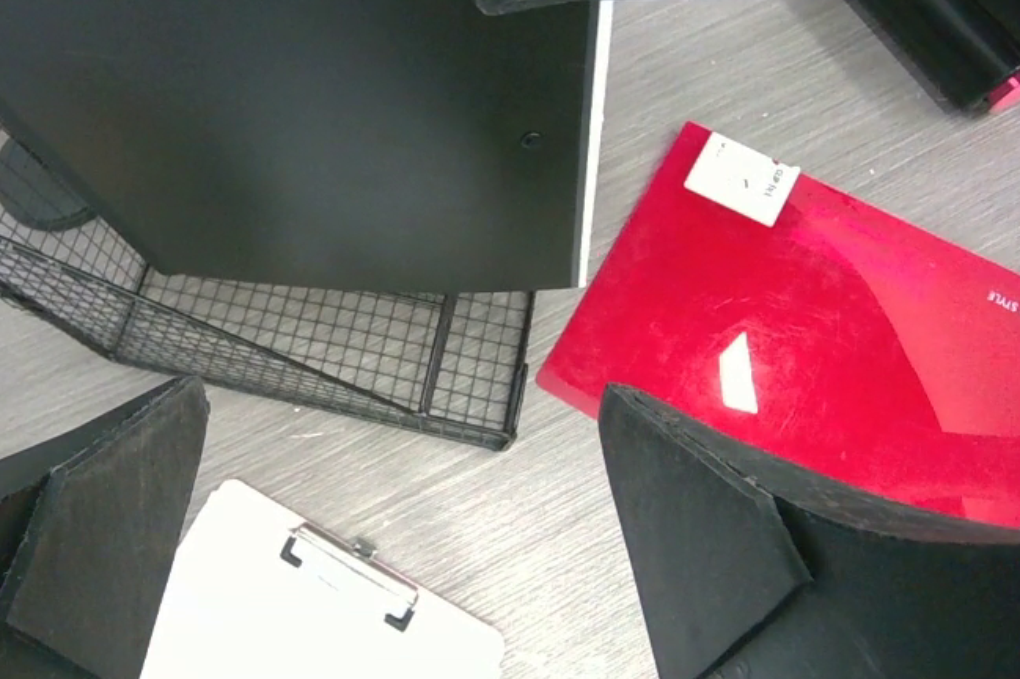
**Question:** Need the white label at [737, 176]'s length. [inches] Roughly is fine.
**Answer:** 3 inches end to end.

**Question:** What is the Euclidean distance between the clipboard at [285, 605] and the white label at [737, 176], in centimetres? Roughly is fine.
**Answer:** Best guess: 45 centimetres.

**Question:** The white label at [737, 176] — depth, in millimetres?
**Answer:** Close to 523 millimetres.

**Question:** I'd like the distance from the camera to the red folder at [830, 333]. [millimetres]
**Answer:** Approximately 484 millimetres.

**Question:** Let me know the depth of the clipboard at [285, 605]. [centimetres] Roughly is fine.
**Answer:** Roughly 44 centimetres.

